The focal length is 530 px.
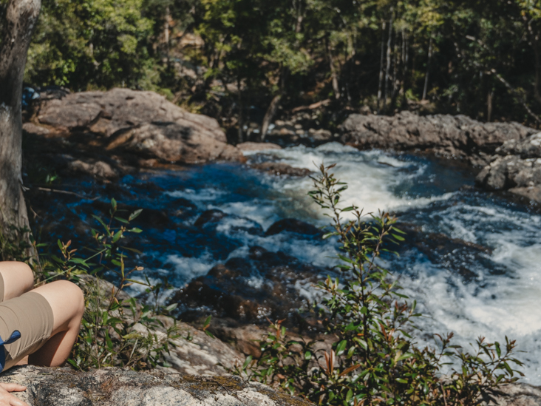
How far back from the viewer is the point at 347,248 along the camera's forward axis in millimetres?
3248

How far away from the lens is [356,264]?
3.29 metres

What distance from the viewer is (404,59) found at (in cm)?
2331

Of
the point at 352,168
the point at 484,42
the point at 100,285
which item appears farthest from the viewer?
the point at 484,42

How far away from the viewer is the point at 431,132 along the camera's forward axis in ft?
58.3

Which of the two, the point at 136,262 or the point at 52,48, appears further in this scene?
the point at 52,48

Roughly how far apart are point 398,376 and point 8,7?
12.3 feet

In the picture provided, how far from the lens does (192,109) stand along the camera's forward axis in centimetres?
2265

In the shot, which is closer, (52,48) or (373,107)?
(52,48)

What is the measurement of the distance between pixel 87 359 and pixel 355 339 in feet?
4.73

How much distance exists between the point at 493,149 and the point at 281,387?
14.9 metres

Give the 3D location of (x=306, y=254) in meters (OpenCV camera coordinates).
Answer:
(0.55, 0.80, 8.61)

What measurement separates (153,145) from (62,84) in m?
6.80

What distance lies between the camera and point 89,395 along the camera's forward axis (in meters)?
1.98

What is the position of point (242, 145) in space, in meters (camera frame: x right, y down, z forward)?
(-0.99, -1.96, 17.75)

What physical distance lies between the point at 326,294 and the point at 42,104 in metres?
13.5

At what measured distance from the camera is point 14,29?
150 inches

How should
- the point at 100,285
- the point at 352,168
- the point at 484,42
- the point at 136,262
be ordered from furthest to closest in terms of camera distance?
the point at 484,42 → the point at 352,168 → the point at 136,262 → the point at 100,285

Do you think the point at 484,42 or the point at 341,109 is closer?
the point at 484,42

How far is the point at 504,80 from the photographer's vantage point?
18.4 metres

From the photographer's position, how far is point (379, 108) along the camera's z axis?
23749 mm

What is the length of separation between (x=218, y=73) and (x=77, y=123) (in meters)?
6.98

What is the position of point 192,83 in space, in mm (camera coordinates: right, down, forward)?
(-3856, -5847, 25592)
